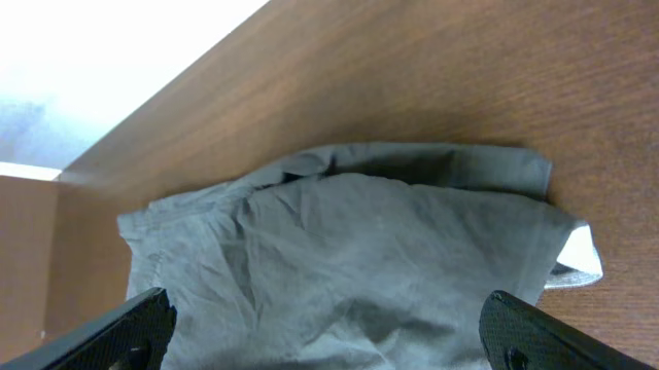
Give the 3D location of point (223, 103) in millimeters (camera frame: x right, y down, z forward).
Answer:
(-134, -105, 435)

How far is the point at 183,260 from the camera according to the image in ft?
1.28

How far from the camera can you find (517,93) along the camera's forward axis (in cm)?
21.3

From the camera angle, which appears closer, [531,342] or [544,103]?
[531,342]

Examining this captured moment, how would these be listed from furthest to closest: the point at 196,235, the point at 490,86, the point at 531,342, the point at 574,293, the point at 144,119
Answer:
1. the point at 144,119
2. the point at 196,235
3. the point at 490,86
4. the point at 574,293
5. the point at 531,342

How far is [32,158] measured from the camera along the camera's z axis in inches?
32.56

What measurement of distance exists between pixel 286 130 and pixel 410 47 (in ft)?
0.48

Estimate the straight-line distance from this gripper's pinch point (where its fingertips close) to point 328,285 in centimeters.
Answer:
16.6

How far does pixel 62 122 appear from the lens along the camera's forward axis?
0.66 metres

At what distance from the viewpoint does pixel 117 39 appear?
44.6 cm

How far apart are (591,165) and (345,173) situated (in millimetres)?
149

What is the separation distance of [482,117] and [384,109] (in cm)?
7.9

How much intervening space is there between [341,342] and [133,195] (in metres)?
0.50

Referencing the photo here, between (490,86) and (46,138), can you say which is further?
(46,138)

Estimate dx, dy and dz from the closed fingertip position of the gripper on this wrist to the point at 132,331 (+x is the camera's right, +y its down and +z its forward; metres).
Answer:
(-0.044, -0.001, -0.019)

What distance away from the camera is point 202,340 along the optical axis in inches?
14.11

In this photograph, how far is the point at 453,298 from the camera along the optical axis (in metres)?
0.20

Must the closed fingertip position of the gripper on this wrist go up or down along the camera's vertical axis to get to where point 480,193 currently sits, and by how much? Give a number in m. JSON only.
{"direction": "up", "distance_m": 0.029}

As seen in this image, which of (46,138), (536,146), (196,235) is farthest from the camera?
(46,138)

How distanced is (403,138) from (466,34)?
0.283ft

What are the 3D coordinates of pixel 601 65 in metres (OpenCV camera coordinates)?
(0.155, -0.067, 0.187)

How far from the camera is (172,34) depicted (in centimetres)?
44.5

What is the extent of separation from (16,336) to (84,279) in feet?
1.07

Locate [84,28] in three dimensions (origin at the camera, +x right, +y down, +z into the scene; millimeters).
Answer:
(-309, -200, 423)

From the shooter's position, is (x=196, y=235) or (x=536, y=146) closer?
(x=536, y=146)

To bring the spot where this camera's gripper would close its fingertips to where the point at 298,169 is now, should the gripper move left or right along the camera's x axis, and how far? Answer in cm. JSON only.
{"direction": "left", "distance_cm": 2.4}

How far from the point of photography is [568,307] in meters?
0.18
